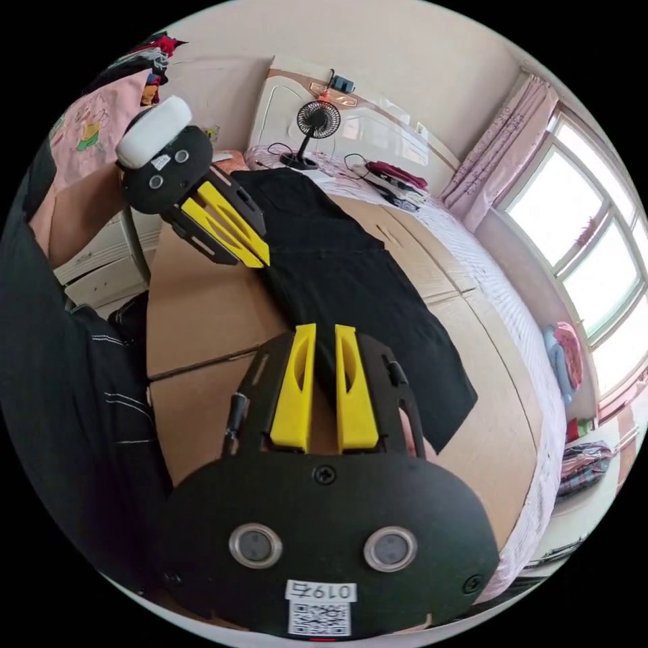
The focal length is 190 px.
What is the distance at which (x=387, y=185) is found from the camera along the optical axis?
1.94 metres

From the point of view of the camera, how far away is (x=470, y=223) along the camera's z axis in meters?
3.40

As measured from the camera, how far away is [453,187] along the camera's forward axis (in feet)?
10.93

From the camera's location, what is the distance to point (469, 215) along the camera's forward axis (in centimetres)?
334.3

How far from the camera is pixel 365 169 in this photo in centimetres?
201.3
